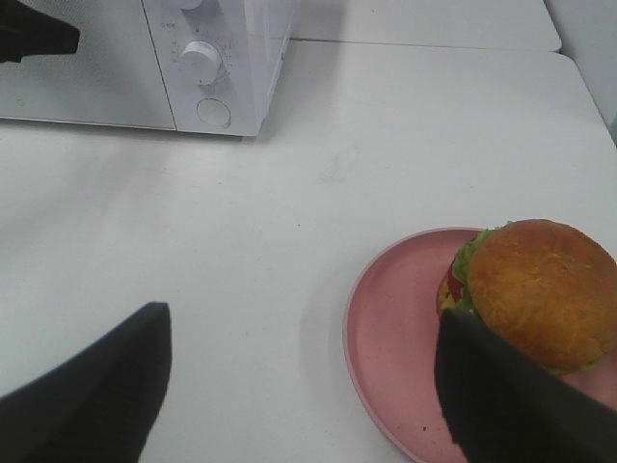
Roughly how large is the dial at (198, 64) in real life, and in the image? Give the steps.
Actual size ≈ 3.9 cm
Opposite edges: (187, 78), (214, 47)
Size in the image = √((214 - 187)² + (78 - 47)²) = 41 px
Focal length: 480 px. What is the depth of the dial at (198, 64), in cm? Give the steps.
Depth = focal length × actual size / size in the image = 480 × 3.9 / 41 = 45.7 cm
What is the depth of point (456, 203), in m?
0.483
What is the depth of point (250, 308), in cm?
40.4
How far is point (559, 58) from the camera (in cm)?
65.8
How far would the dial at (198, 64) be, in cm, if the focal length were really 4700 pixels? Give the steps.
Depth = focal length × actual size / size in the image = 4700 × 3.9 / 41 = 447.1 cm
